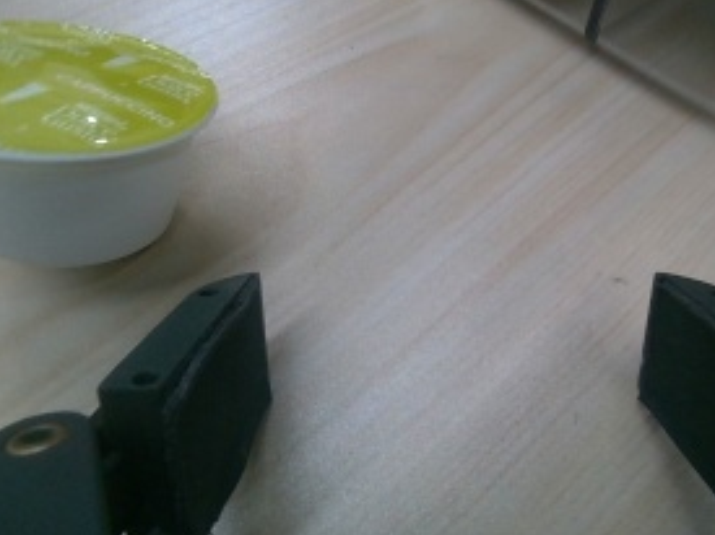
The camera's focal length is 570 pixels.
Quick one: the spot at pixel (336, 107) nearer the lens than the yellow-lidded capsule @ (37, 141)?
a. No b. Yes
a
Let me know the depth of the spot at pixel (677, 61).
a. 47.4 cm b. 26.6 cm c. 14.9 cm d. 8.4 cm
c
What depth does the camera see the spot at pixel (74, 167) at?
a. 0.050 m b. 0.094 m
b
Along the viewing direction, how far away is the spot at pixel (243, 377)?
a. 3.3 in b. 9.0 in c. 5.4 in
a
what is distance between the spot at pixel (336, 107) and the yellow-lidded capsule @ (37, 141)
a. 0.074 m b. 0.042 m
a
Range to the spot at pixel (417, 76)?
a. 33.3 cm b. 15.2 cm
b
